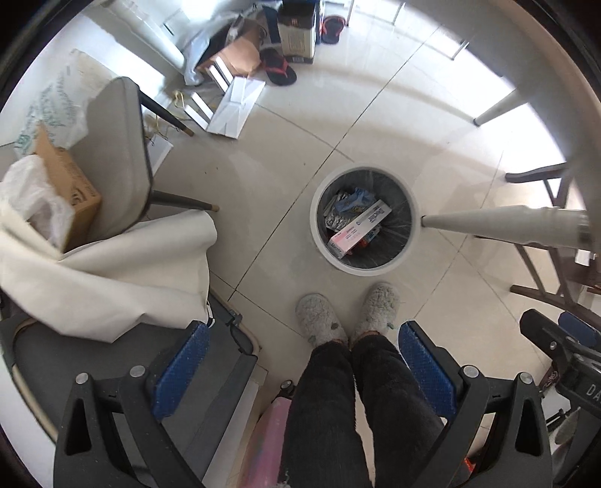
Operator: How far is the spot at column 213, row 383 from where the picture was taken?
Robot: 46.9 cm from the camera.
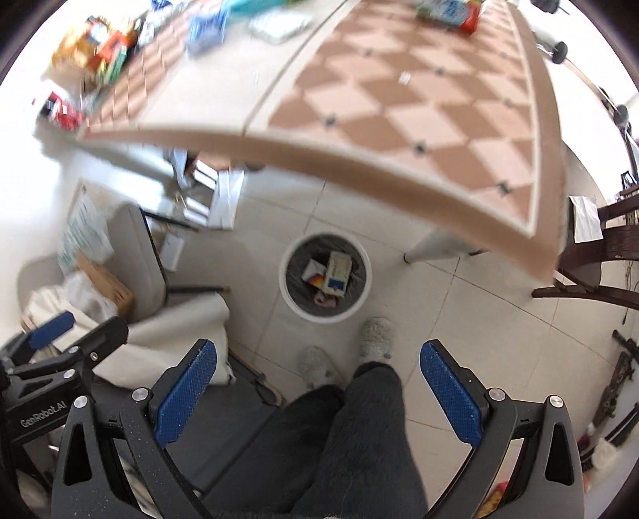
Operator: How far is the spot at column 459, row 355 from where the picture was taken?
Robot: 80.1 cm from the camera.
